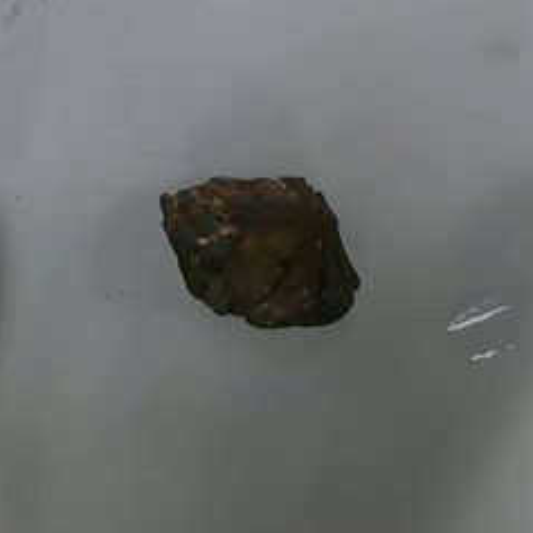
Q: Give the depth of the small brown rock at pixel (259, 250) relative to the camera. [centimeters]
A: 10.8 centimeters.
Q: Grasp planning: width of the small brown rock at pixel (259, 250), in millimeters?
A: 22 millimeters.
